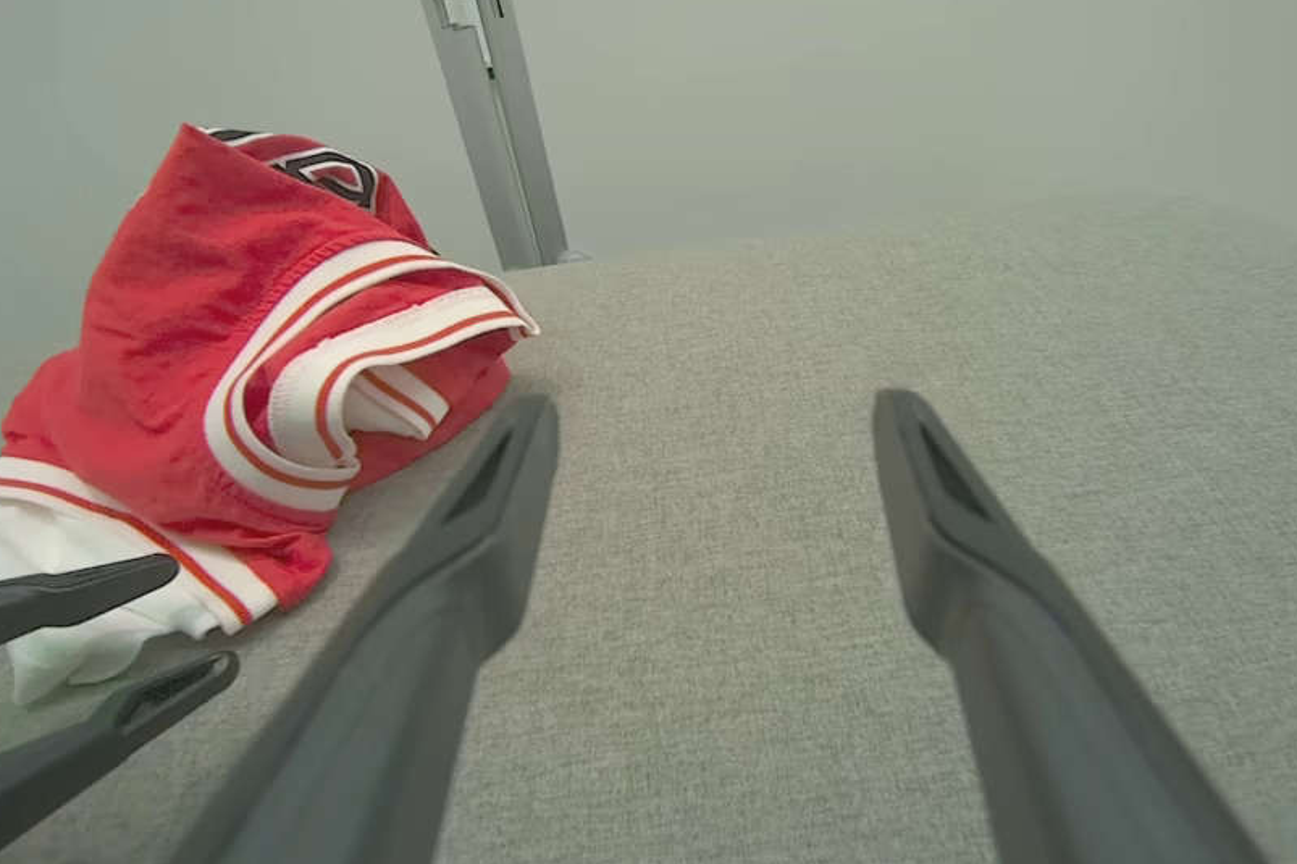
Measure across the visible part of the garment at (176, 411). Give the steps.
Physical size ≈ 11.6 cm
Edges: (83, 324), (328, 555)
Apparent size = √((328 − 83)² + (555 − 324)²) = 337 px
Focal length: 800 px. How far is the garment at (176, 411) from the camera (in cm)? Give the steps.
Distance from the camera = focal length × physical size / apparent size = 800 × 11.6 / 337 = 27.5 cm
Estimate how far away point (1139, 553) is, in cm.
24.0
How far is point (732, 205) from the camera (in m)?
0.794
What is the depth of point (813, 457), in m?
0.291
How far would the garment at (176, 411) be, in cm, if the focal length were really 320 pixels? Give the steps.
Distance from the camera = focal length × physical size / apparent size = 320 × 11.6 / 337 = 11.0 cm
